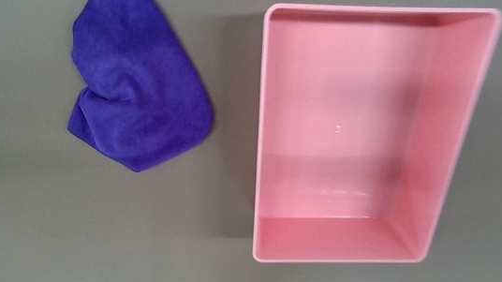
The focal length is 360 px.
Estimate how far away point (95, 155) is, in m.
0.533
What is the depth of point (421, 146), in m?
0.492
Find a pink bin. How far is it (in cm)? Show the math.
Pixel: (371, 88)
Opposite edges: (259, 130), (462, 139)
Span in pixels = √((462 − 259)² + (139 − 130)²) = 203 px
Actual span ≈ 25.0 cm
Depth = focal length × actual span / span in pixels = 360 × 25.0 / 203 = 44.3 cm
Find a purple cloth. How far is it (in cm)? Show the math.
Pixel: (141, 111)
Opposite edges: (81, 13), (167, 158)
Span in pixels = √((167 − 81)² + (158 − 13)²) = 169 px
Actual span ≈ 21.3 cm
Depth = focal length × actual span / span in pixels = 360 × 21.3 / 169 = 45.4 cm
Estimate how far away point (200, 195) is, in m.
0.564
